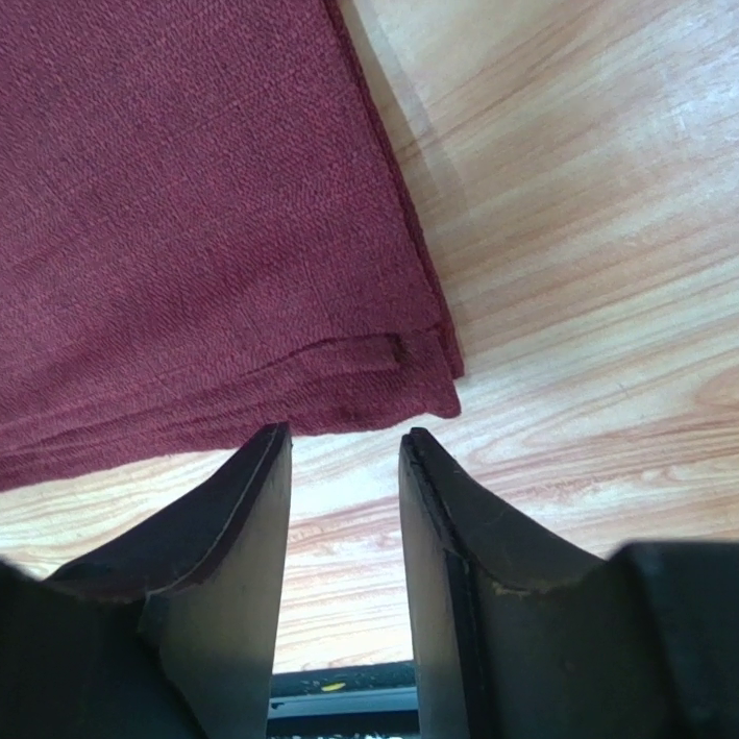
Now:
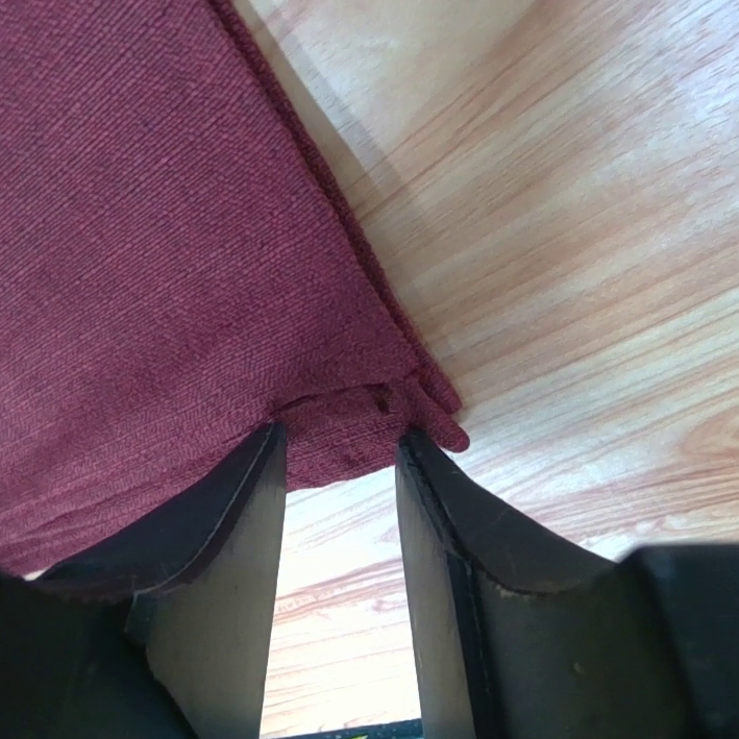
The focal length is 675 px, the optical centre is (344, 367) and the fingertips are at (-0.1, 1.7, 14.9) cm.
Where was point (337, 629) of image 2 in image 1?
[339, 563]
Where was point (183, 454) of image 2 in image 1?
[200, 383]
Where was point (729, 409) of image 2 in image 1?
out of view
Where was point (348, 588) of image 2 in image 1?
[354, 522]
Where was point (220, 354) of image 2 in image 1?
[257, 291]
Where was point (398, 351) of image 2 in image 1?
[426, 305]
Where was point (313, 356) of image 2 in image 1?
[345, 301]
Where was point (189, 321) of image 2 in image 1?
[230, 257]
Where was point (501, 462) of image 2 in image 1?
[524, 401]
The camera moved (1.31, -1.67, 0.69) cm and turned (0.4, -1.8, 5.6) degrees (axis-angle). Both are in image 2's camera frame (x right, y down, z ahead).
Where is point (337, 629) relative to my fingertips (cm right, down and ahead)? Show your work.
Same point in image 1: (339, 563)
Lens distortion: small
Corrected for the turn = (339, 563) rotated by (-0.4, 1.8, -5.6) degrees = (380, 567)
Parallax in y = 567 - 629 = -62 px
Pixels from centre = 567 - 367 = 200 px
Depth = (focal length * move down - pixels from centre * move ahead) / parallax = (675 * (-1.67) - 200 * 0.69) / (-62) = (-1127.25 - 138) / (-62) = -1265.25 / (-62) = 20.4 cm
Right of the camera = (x - centre x) * depth / focal length = (337 - 344) * 20.4 / 675 = -0.2 cm
Down from the camera = (y - centre y) * depth / focal length = (629 - 367) * 20.4 / 675 = 7.9 cm
Offset = (right, down, depth) - fingertips = (-0.2, 7.9, 20.4) - (-0.1, 1.7, 14.9) = (-0.1, 6.2, 5.5) cm
Between the fingers? no
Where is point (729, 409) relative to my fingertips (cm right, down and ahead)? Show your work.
Same point in image 1: out of view, so can't triangulate
Depth: about 13.1 cm
Right of the camera = (x - centre x) * depth / focal length = (729 - 344) * 13.1 / 675 = 7.5 cm
Down from the camera = (y - centre y) * depth / focal length = (409 - 367) * 13.1 / 675 = 0.8 cm
Offset = (right, down, depth) - fingertips = (7.5, 0.8, 13.1) - (-0.1, 1.7, 14.9) = (7.6, -0.9, -1.8) cm
Between the fingers? no
